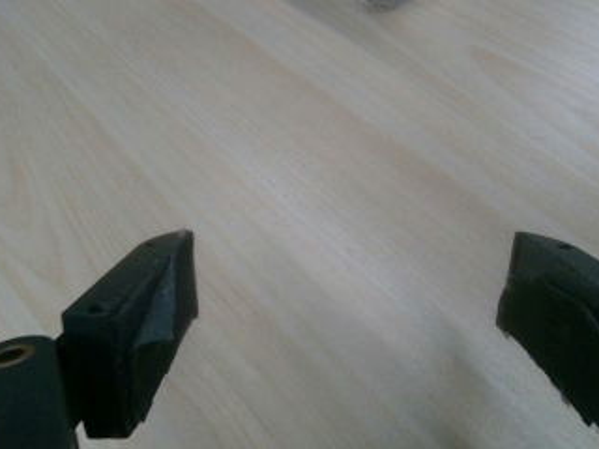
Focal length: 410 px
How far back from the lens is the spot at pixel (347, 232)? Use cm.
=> 15
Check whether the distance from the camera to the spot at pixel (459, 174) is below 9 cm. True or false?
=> false
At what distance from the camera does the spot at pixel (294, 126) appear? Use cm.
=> 17
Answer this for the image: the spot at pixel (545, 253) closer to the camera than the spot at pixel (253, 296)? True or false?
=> true
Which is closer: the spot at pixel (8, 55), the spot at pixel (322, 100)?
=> spot at pixel (322, 100)
